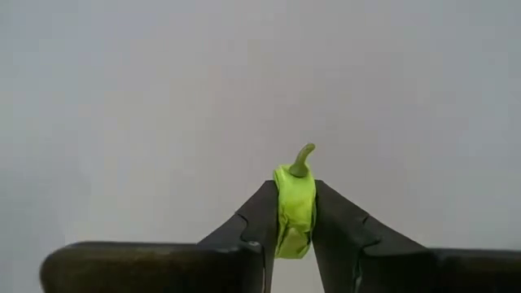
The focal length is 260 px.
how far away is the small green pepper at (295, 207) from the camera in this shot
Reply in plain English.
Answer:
The range from the camera to the small green pepper at (295, 207) is 8.8 centimeters.
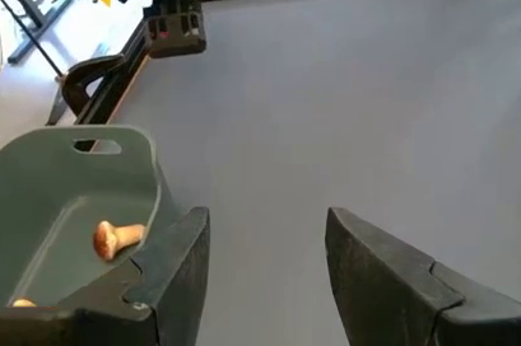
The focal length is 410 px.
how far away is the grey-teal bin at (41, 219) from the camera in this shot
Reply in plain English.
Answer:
The range from the camera to the grey-teal bin at (41, 219) is 33.9 centimeters.
